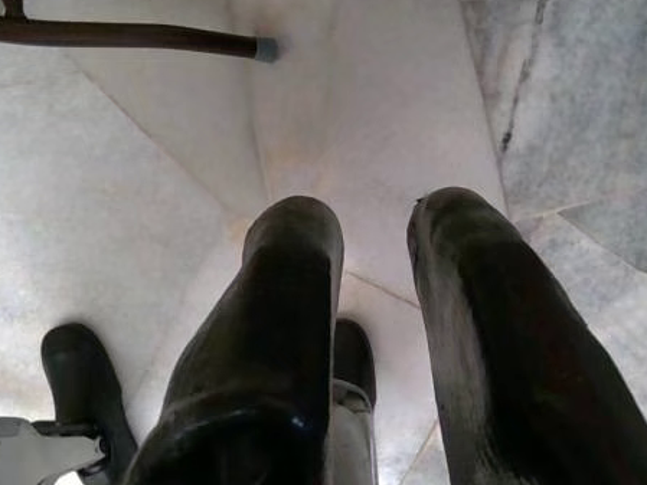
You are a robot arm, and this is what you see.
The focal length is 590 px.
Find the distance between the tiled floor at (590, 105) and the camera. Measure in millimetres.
It's about 644mm away.
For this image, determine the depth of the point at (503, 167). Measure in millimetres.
I'd estimate 646mm.
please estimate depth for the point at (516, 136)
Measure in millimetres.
Roughly 646mm.
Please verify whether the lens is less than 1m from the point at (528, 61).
yes
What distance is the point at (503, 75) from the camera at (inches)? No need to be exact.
25in or so.
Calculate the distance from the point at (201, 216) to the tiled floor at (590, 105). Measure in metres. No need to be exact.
About 0.46m apart.
